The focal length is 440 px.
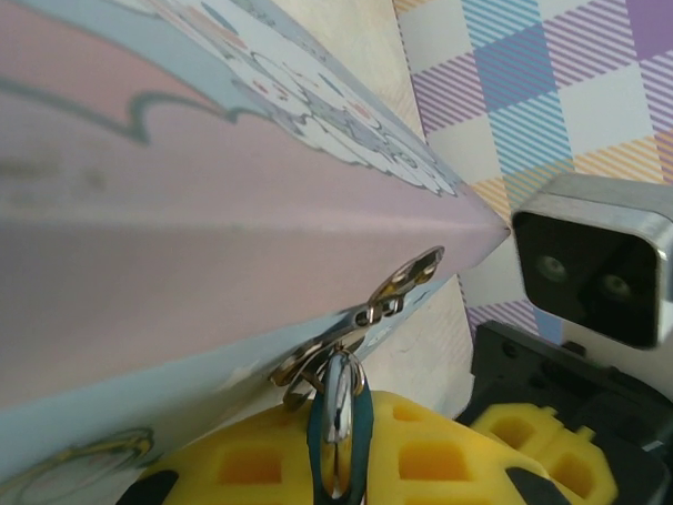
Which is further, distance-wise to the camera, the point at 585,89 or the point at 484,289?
the point at 484,289

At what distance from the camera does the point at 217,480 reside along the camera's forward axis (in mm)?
63

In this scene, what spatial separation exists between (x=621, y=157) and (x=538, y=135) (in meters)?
0.100

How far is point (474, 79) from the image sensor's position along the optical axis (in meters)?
0.597

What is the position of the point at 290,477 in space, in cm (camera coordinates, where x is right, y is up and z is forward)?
(-0.7, -3.2, 6.2)

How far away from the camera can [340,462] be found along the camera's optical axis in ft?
0.211

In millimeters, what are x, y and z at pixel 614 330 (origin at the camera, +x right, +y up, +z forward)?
(82, -23, 127)

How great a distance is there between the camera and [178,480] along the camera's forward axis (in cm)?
6.2

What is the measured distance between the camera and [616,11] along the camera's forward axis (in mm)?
517

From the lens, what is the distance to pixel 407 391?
35.9 cm

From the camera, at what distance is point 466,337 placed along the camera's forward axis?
0.552 m

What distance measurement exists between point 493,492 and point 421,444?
0.045 feet

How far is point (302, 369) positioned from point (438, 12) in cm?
65.0

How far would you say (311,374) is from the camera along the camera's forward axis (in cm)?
8.2

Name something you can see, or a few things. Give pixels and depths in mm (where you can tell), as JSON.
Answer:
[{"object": "padlock", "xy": [340, 417], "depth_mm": 66}, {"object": "pale blue cartoon tin", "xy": [153, 223]}]

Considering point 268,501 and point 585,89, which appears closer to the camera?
point 268,501

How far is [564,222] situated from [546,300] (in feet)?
0.113

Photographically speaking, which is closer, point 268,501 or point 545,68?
point 268,501
